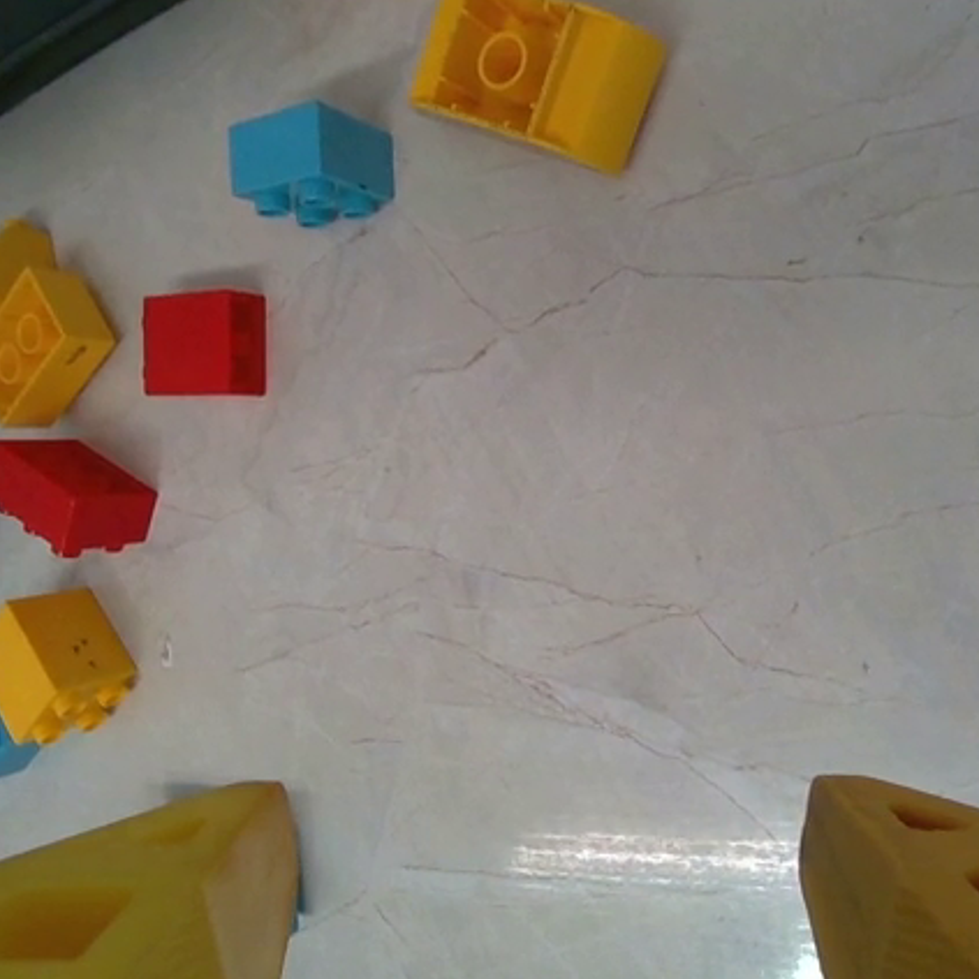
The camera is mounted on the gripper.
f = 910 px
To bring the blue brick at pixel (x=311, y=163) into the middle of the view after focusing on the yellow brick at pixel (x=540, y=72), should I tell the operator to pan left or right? left
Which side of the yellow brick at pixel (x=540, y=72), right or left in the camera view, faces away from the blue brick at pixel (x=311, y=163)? right
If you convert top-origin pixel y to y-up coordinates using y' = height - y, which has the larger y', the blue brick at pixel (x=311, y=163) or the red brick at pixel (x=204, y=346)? the blue brick
